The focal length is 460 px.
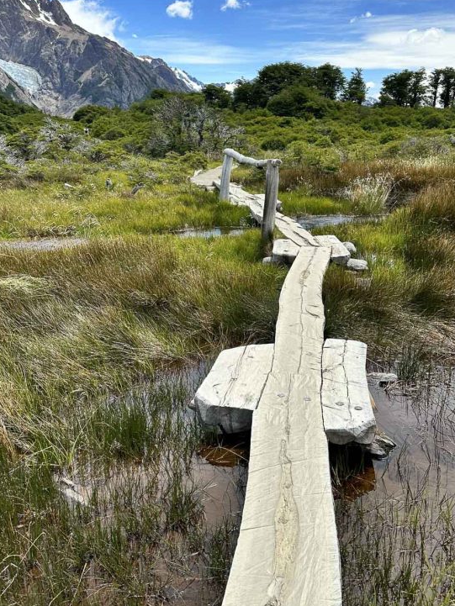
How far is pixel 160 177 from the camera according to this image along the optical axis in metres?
15.9

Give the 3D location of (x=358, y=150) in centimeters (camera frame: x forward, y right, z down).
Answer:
(2207, 650, -756)

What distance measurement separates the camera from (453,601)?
5.88 ft

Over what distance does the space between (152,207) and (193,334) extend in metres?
6.43

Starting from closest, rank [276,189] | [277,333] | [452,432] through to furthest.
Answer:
1. [452,432]
2. [277,333]
3. [276,189]

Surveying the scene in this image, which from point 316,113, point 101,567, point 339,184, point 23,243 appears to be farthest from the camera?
point 316,113

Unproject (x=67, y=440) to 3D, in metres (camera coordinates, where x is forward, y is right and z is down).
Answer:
(2.84, -0.96, 0.82)

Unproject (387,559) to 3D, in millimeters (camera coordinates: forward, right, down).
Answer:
(1998, 680, 1084)

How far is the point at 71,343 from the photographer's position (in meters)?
3.98

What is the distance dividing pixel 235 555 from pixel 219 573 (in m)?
0.32

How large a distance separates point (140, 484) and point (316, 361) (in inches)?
56.9

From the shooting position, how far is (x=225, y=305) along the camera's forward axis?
14.8 ft

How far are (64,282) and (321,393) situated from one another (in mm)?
3361

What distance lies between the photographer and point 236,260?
6138mm

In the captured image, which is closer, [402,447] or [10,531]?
[10,531]

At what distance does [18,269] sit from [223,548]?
4556 mm

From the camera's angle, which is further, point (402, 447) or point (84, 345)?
point (84, 345)

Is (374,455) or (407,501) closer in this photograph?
(407,501)

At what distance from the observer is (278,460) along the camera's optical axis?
2293mm

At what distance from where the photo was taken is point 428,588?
191 cm

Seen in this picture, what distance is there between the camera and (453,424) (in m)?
3.09

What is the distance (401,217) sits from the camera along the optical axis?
7.63 meters

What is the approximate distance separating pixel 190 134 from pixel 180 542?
27.9m
